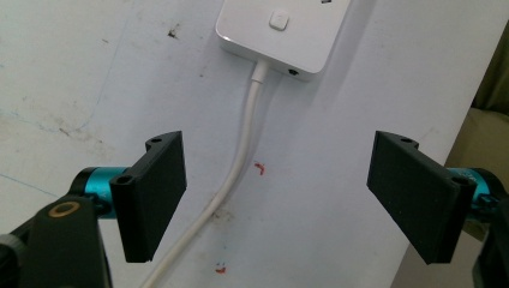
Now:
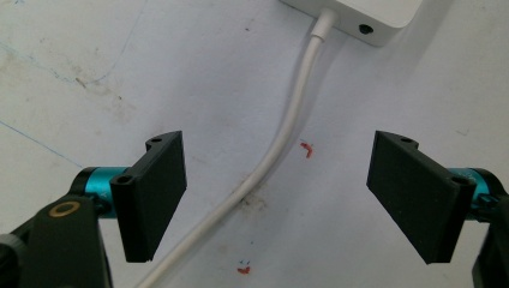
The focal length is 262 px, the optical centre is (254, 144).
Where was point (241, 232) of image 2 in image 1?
[215, 240]
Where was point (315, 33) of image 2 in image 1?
[254, 77]
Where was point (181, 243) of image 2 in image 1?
[167, 255]
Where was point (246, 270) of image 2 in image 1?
[223, 270]
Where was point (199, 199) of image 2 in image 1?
[178, 218]
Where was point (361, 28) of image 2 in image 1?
[290, 71]
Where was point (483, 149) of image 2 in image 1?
hidden
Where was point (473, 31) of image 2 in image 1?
[377, 64]
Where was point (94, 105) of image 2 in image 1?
[78, 149]
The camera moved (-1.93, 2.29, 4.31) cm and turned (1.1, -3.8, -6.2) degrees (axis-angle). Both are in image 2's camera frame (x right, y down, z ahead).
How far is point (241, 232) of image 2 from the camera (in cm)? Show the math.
In image 1: (215, 240)
Lens distortion: small
With the camera's turn undone = (215, 240) rotated by (-1.1, 3.8, 6.2) degrees = (222, 241)
Shift in x = 222 − 241 = -19 px
Pixels from centre = 222 − 254 = -32 px
Depth = (focal length × move right − pixels from centre × move ahead) ÷ shift = (262 × (-1.93) − (-32) × 4.31) ÷ (-19) = (-505.66 − (-137.92)) ÷ (-19) = -367.74 ÷ (-19) = 19.4 cm
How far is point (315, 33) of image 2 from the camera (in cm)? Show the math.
In image 1: (254, 77)
Lens distortion: small
With the camera's turn undone = (254, 77) rotated by (-1.1, 3.8, 6.2) degrees = (278, 83)
Shift in y = 83 − 33 = 50 px
Pixels from centre = 83 − 144 = -61 px
Depth = (focal length × move down − pixels from centre × move ahead) ÷ shift = (262 × 2.29 − (-61) × 4.31) ÷ 50 = (599.98 − (-262.91)) ÷ 50 = 862.89 ÷ 50 = 17.3 cm
